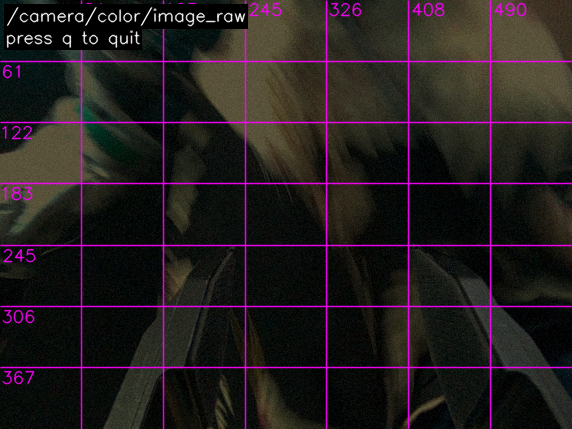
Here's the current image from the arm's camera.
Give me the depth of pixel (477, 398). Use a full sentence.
The depth of pixel (477, 398) is 7.2 cm.

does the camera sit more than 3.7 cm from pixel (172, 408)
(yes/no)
yes

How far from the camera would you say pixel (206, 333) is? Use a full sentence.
From the lens, pixel (206, 333) is about 7.8 cm away.

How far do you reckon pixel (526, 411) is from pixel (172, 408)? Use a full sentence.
The real-world distance between pixel (526, 411) and pixel (172, 408) is approximately 6.4 cm.

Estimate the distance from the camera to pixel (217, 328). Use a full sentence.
The estimated depth of pixel (217, 328) from the camera is 8.7 cm.

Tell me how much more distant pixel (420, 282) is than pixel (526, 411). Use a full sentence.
Along the depth axis, pixel (420, 282) lies beyond pixel (526, 411) by 4.6 cm.

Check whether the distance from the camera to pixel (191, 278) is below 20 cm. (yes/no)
yes

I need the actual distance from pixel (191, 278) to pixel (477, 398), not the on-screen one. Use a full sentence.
The distance from pixel (191, 278) to pixel (477, 398) is 6.7 cm.

